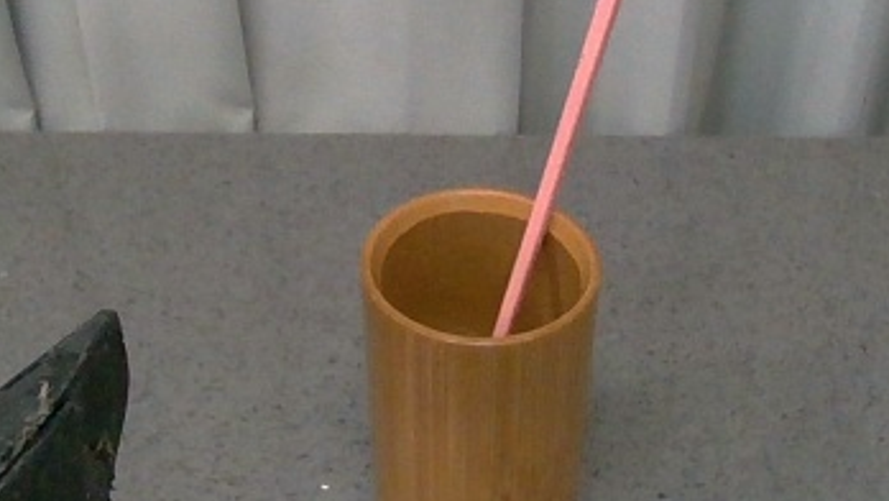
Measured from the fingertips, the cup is ten inches away.
